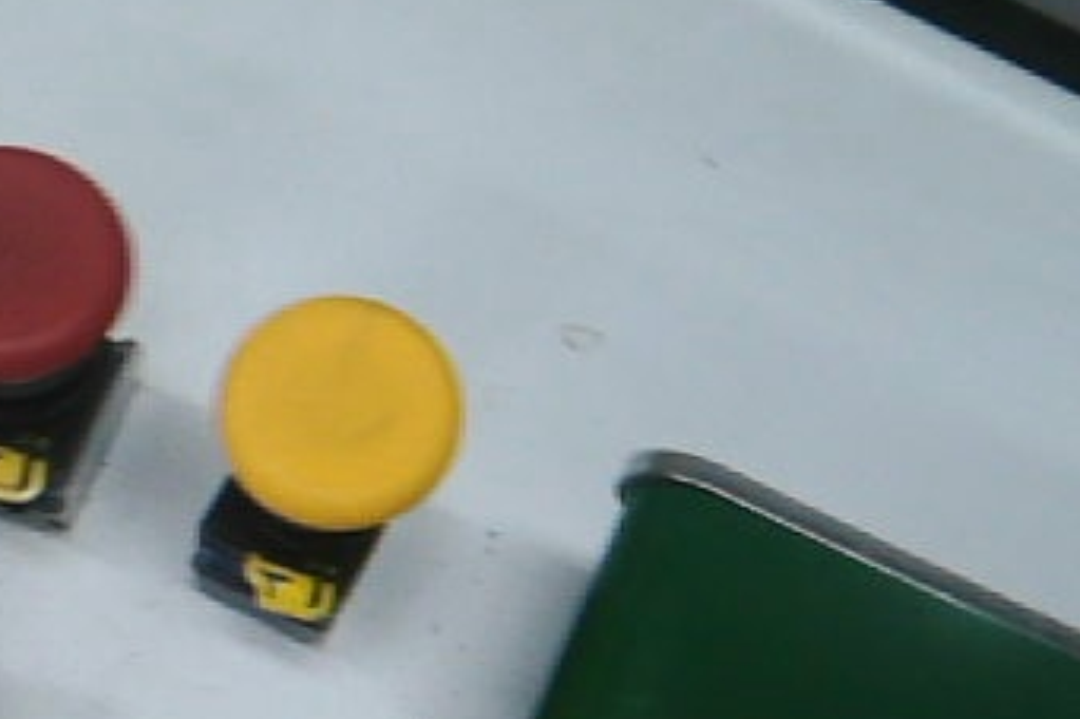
Question: Judging by the image, how wide do you think the yellow button @ 340,407 is? [cm] Just the number.
Answer: 3.7

